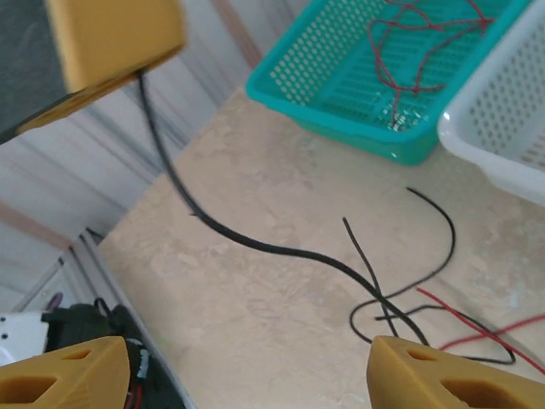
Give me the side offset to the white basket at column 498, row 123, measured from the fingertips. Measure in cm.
right by 24.6 cm
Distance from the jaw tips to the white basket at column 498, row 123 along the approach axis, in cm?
30.7 cm
